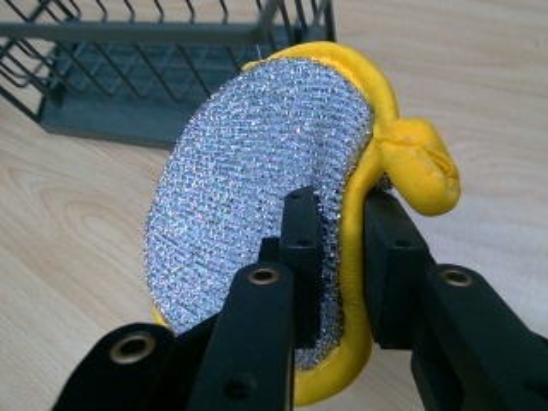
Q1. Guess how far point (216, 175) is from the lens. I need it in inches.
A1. Roughly 5.1 in.

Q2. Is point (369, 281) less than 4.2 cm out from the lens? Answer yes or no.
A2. no

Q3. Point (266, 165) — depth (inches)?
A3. Close to 4.5 in.

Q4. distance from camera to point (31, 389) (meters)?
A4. The depth is 0.223 m.

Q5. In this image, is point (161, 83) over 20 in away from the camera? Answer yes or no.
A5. no

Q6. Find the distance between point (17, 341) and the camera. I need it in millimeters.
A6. About 241 mm from the camera.

